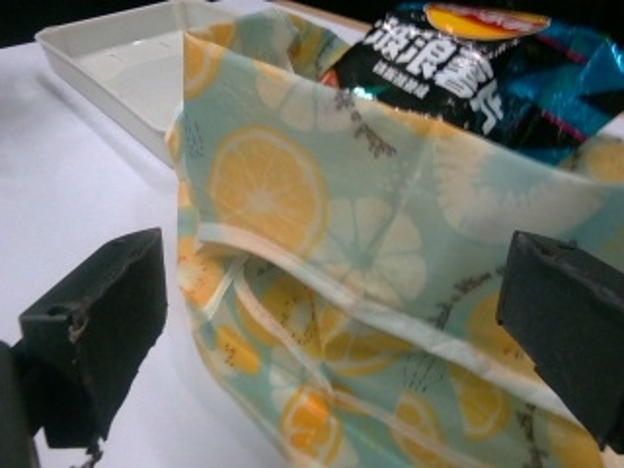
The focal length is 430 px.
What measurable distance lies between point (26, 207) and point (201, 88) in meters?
0.218

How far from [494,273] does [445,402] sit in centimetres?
5.3

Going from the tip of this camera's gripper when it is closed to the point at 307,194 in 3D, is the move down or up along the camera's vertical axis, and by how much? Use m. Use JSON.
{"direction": "up", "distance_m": 0.020}

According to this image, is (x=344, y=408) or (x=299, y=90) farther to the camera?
(x=344, y=408)

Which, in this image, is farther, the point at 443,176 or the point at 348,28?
the point at 348,28

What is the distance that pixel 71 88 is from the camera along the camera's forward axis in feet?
1.412

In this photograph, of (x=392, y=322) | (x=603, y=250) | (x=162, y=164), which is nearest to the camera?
(x=603, y=250)

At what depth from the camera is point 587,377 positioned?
73 mm

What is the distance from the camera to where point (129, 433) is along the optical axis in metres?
0.178

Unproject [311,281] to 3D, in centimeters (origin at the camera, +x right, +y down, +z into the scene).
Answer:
(-0.1, 1.7, 15.1)

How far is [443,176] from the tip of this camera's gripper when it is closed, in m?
0.044

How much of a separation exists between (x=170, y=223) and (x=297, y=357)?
141 millimetres

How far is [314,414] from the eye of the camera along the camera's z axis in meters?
0.177

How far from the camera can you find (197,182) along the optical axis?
0.170 m

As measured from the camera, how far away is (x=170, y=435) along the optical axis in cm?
17.8

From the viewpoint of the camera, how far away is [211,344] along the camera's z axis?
201mm

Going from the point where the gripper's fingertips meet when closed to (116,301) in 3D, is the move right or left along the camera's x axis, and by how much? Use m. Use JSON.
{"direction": "left", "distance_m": 0.037}

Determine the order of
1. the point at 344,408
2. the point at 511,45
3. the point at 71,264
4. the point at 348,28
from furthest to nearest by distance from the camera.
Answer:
the point at 348,28 → the point at 71,264 → the point at 511,45 → the point at 344,408

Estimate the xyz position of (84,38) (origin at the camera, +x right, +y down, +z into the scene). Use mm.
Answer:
(-268, -231, 482)

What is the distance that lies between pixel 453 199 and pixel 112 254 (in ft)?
0.304

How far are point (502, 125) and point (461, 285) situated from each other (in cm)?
11.9

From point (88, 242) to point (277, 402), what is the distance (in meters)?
0.165

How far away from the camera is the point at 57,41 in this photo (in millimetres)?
463

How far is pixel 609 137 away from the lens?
234mm

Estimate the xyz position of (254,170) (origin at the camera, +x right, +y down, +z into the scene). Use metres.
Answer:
(-0.021, -0.023, 0.153)

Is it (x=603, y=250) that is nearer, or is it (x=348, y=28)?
(x=603, y=250)

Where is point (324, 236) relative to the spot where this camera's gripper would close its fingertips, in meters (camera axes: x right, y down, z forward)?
(0.001, -0.005, 0.034)
